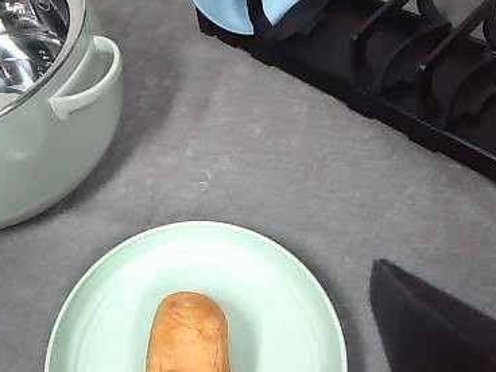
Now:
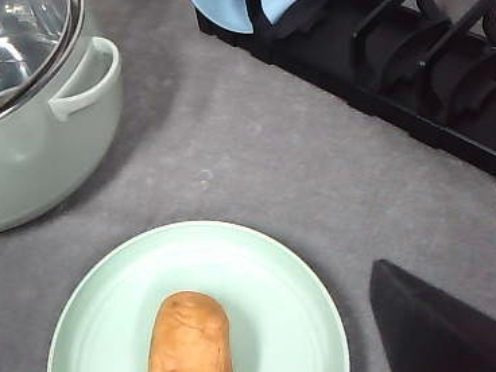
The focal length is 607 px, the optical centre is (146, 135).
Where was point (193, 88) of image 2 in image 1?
[193, 88]
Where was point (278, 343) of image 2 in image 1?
[276, 344]
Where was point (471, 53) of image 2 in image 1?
[471, 57]
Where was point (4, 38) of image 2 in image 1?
[4, 36]
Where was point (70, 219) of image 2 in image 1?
[69, 217]
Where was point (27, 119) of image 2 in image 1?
[27, 117]
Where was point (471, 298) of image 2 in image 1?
[468, 301]
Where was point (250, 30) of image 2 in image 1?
[250, 31]
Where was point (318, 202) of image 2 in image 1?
[317, 204]
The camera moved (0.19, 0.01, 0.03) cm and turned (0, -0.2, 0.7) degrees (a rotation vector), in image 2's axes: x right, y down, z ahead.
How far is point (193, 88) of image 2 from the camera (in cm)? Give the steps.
Match in image 1: (193, 88)
Lens distortion: small
With the camera's turn undone = (193, 88) rotated by (0, 0.2, -0.7) degrees = (195, 87)
Shift in x = 195 - 193 = 2 px, too small to triangulate
Estimated depth ≈ 59.3 cm
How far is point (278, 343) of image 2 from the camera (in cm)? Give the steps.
Match in image 1: (276, 344)
Lens distortion: small
With the camera's turn undone = (276, 344) rotated by (0, 0.2, -0.7) degrees = (281, 343)
Shift in x = 281 - 278 = 3 px, too small to triangulate
Estimated depth ≈ 41.5 cm
